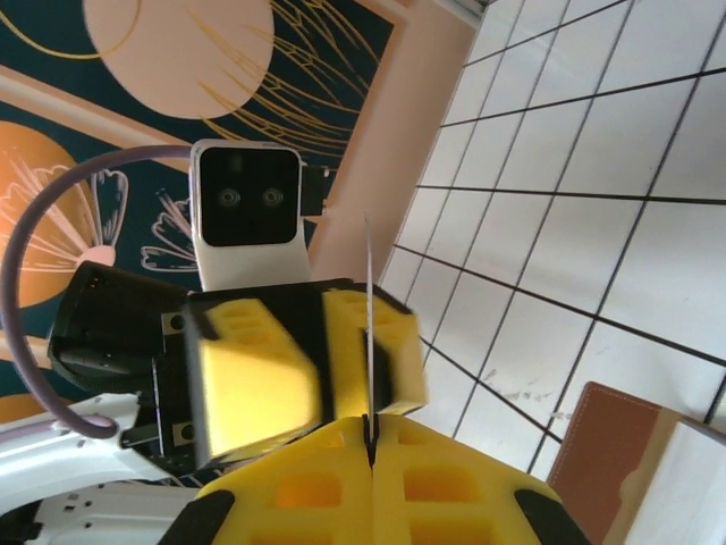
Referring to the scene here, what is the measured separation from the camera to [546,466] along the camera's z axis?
352 mm

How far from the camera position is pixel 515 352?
1.372 feet

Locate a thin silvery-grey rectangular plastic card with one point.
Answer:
(370, 329)

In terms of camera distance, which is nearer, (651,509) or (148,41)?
(651,509)

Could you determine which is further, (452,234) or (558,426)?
(452,234)

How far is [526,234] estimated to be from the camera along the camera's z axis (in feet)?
1.49

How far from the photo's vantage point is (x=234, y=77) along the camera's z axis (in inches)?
26.49

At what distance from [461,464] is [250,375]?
70 millimetres

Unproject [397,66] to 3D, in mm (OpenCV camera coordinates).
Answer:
(58, -352, 746)

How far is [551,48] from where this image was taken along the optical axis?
0.51 m

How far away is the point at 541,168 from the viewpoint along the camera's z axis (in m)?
0.47

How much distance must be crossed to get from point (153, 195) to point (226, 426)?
626 millimetres

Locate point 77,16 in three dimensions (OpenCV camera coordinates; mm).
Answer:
(-386, -353, 601)

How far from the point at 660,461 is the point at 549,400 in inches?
3.93

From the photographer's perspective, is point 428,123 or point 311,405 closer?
point 311,405

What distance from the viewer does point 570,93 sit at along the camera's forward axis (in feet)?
1.51

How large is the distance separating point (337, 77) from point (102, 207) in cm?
40.9

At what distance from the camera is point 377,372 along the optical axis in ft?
0.43
